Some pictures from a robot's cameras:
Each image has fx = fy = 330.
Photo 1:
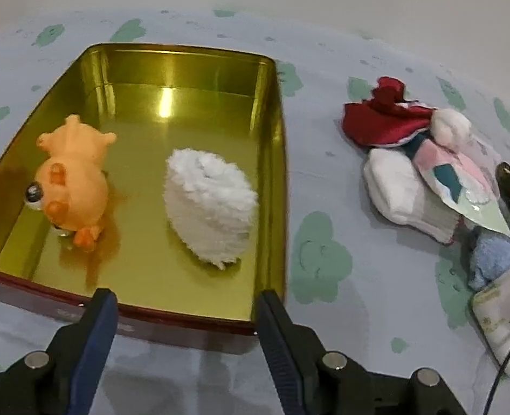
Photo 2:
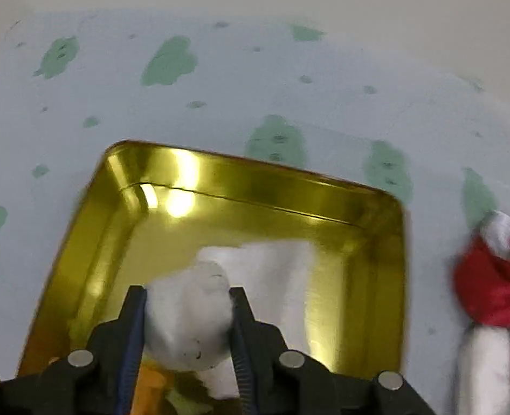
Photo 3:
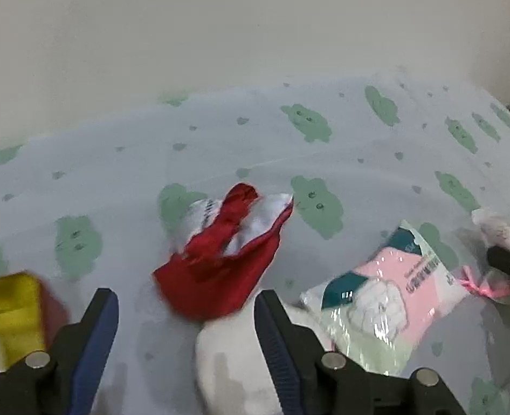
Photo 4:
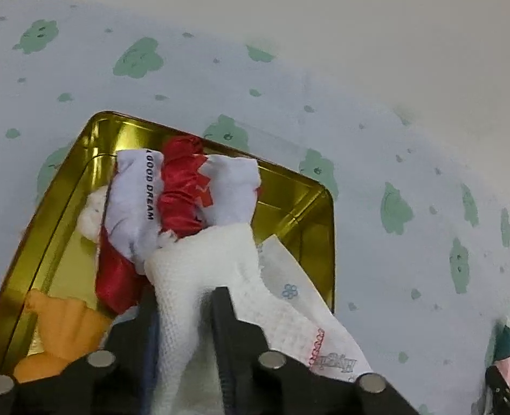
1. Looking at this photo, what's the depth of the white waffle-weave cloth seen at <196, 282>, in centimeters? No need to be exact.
12
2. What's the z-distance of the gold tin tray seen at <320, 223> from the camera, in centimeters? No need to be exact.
24
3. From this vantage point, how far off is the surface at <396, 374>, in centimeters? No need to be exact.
24
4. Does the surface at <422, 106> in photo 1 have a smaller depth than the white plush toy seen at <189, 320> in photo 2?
no
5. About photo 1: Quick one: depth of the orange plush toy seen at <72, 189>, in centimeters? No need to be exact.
16
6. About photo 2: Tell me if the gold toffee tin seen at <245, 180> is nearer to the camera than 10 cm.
no
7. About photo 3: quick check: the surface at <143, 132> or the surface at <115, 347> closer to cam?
surface at <115, 347>
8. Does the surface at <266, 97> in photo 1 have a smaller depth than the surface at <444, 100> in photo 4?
yes
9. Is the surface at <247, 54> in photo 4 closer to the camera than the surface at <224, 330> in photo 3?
no
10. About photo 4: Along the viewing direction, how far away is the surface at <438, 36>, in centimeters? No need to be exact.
31
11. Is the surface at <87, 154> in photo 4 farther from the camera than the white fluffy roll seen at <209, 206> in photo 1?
yes
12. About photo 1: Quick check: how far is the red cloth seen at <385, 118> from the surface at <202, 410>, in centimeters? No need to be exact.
27
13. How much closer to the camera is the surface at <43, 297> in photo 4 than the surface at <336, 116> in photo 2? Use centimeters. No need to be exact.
13
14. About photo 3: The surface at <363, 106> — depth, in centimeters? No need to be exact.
40
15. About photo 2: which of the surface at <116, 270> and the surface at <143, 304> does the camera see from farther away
surface at <116, 270>
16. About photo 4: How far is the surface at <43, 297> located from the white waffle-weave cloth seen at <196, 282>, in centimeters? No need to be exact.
8
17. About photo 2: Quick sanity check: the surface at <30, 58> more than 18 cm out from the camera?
yes
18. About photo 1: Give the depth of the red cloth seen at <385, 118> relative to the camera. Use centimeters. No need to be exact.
28
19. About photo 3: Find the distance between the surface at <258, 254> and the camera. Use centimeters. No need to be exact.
21
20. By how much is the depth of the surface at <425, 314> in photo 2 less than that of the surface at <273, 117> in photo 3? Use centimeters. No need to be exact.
17
